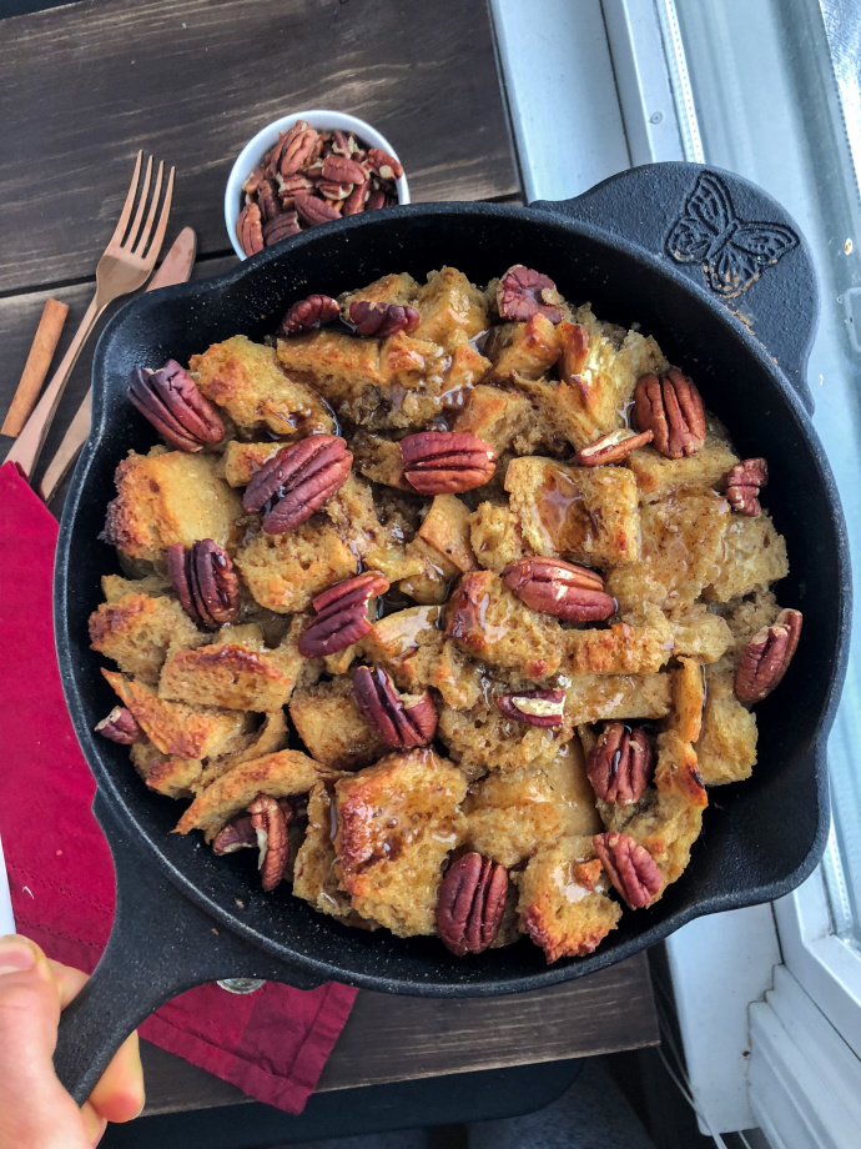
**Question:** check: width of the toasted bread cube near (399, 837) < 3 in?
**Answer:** yep

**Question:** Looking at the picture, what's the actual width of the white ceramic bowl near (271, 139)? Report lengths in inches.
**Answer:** 2.7 in

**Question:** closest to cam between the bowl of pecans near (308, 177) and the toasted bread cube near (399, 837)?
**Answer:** the toasted bread cube

